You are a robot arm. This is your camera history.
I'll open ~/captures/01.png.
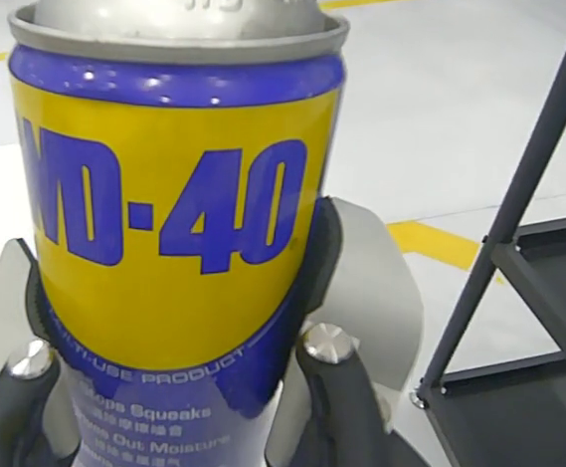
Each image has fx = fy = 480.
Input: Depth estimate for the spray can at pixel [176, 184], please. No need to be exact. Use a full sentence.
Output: The spray can at pixel [176, 184] is at a depth of 3 in.
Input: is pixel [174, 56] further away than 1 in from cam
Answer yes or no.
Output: yes
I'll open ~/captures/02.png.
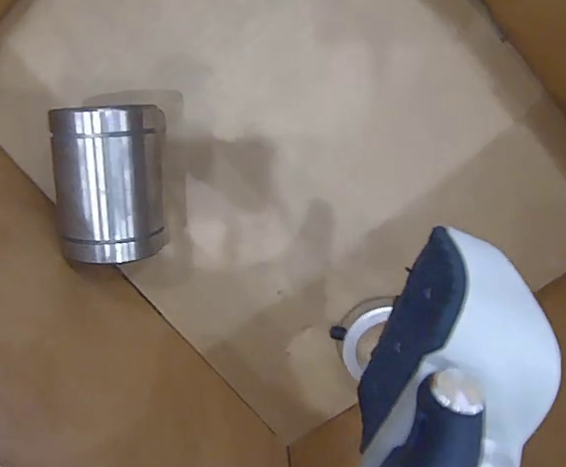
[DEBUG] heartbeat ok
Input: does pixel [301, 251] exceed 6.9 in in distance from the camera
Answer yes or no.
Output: yes
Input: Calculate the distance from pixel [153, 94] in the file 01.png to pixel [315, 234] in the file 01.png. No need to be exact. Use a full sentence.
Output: The segment joining pixel [153, 94] in the file 01.png and pixel [315, 234] in the file 01.png has a length of 2 in.
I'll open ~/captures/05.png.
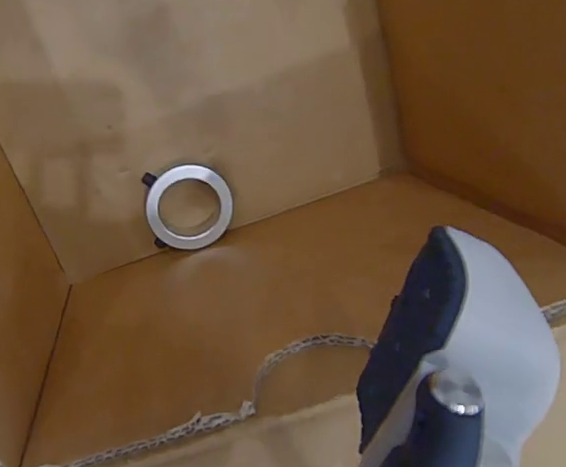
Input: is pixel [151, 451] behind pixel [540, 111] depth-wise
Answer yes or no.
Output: no
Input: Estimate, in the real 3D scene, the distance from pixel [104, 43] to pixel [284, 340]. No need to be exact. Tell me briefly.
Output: Pixel [104, 43] and pixel [284, 340] sit about 7 in from each other.
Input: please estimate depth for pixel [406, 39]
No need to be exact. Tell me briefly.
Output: From the lens, pixel [406, 39] is about 10 in away.
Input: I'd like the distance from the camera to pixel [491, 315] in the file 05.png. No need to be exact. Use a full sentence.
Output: The estimated depth of pixel [491, 315] in the file 05.png from the camera is 4 in.
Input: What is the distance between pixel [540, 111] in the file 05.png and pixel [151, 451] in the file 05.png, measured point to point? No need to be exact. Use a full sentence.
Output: The vector from pixel [540, 111] in the file 05.png to pixel [151, 451] in the file 05.png has a length of 7 in.
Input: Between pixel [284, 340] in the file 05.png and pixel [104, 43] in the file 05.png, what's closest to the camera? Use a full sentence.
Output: Between pixel [104, 43] in the file 05.png and pixel [284, 340] in the file 05.png, the nearer to the camera turns out to be pixel [284, 340] in the file 05.png.
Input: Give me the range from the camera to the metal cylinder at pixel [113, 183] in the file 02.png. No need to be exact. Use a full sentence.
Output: The photo places the metal cylinder at pixel [113, 183] in the file 02.png at a depth of 8 in.
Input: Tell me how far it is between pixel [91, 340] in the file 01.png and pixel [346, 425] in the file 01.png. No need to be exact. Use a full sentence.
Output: The distance separating pixel [91, 340] in the file 01.png and pixel [346, 425] in the file 01.png is roughly 2 in.
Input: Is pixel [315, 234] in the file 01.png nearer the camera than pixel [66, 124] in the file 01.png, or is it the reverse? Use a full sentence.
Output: Of pixel [315, 234] in the file 01.png and pixel [66, 124] in the file 01.png, the one in front from the camera's view is pixel [66, 124] in the file 01.png.
